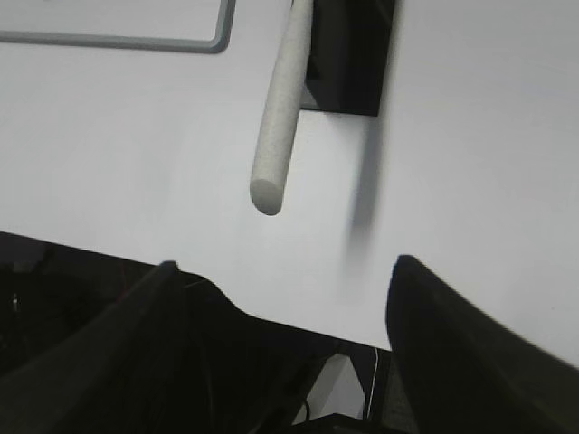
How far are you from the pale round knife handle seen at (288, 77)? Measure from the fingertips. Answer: 15.1 centimetres
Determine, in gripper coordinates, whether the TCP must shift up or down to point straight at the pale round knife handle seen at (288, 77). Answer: up
